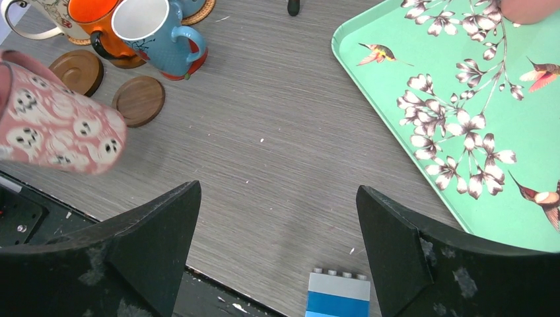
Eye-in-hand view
[INFO] end effector to the blue cup @ x=168, y=43 axial: 279 millimeters
[INFO] the blue cup @ x=168, y=43 lateral position vs fingertips: 150 millimeters left
[INFO] the paler pink cup @ x=63, y=132 distance (gripper tips): 249 millimeters
[INFO] end effector tip to the mint floral tray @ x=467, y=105 distance: 336 millimeters
